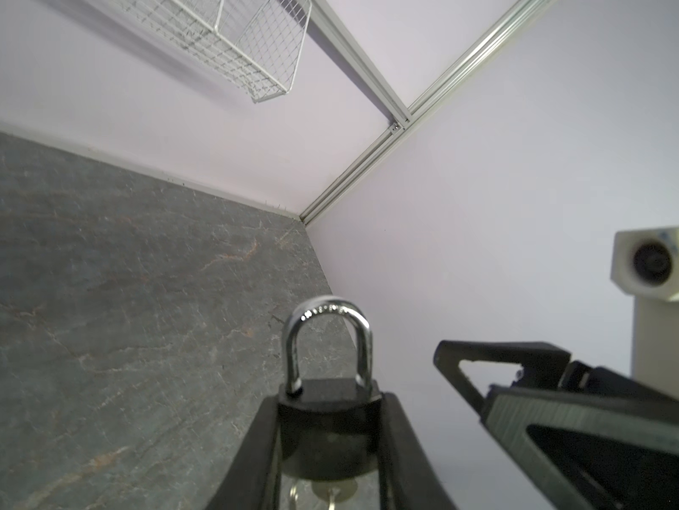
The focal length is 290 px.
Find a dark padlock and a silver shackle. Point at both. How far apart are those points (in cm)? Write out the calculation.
Dark padlock: pixel (328, 409), depth ≈ 8.1 cm
Silver shackle: pixel (320, 305), depth ≈ 8.9 cm
Difference in the image plane ≈ 2.7 cm
Depth difference = 8.9 − 8.1 = 0.8 cm
Distance = √(difference in the image plane² + depth difference²) = √(2.7² + 0.8²) = 2.8 cm
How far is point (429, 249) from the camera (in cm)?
69.0
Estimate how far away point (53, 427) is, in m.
0.28
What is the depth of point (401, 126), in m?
0.73
